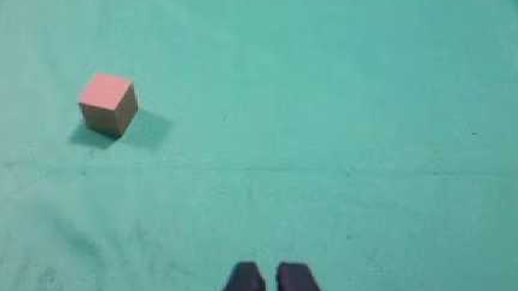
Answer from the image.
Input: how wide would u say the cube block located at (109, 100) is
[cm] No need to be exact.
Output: About 4 centimetres
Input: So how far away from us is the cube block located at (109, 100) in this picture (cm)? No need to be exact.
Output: About 44 centimetres
